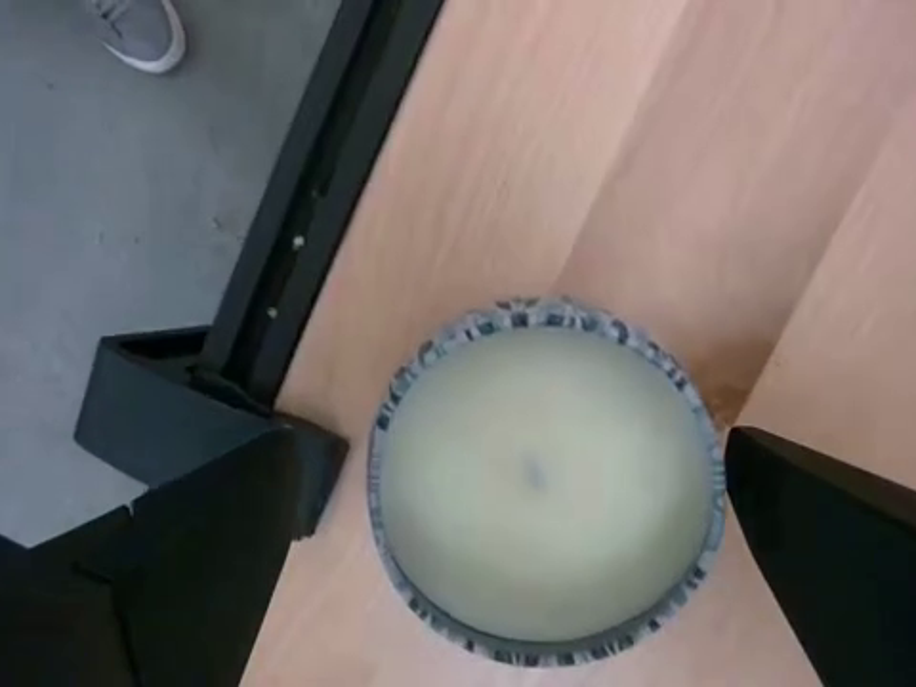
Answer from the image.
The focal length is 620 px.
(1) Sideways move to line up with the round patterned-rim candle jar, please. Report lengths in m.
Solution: right 0.005
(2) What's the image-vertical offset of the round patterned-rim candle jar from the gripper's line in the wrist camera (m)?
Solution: down 0.003
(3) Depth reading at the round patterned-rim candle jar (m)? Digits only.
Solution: 0.104
